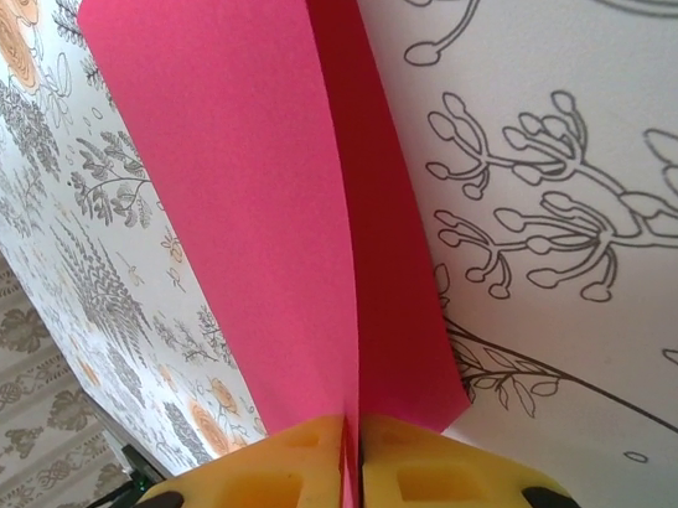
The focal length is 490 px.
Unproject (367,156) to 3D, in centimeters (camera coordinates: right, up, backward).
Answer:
(0.4, 1.5, -7.2)

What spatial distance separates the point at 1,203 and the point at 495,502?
0.459m

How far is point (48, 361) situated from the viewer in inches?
28.10

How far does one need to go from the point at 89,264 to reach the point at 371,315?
0.232 metres

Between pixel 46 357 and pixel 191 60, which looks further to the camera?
pixel 46 357

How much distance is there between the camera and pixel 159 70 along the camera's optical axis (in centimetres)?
11.0

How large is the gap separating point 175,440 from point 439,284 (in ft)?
0.997

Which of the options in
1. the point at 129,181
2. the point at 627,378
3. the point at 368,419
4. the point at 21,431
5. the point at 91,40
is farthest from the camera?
the point at 21,431

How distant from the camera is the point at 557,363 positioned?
2.74 inches

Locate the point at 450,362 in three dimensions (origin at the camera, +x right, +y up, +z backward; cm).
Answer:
(2.0, -1.9, -8.5)

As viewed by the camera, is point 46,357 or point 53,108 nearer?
point 53,108

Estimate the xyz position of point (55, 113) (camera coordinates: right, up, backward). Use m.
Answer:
(-0.109, 0.054, -0.185)

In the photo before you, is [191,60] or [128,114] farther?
[128,114]

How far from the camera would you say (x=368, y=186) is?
74 mm

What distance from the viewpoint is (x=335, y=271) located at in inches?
3.68

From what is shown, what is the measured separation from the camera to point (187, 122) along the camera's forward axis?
0.111 metres

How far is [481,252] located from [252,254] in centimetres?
6.2

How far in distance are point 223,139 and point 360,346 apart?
5.2 centimetres

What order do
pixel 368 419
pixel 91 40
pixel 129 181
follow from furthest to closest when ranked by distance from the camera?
pixel 129 181 → pixel 91 40 → pixel 368 419

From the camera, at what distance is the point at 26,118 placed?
0.714 feet

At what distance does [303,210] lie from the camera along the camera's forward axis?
3.63 inches

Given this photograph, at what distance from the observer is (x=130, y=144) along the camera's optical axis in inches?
5.71

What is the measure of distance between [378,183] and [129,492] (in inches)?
21.22
